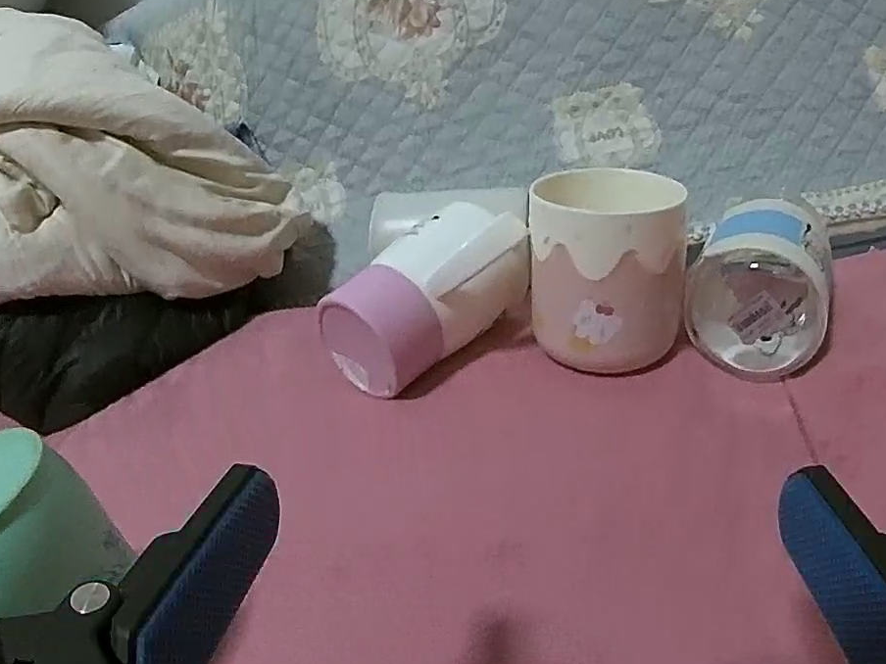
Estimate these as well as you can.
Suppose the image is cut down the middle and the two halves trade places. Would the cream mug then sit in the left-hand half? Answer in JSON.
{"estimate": "yes"}
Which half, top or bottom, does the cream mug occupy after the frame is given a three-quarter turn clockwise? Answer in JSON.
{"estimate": "top"}
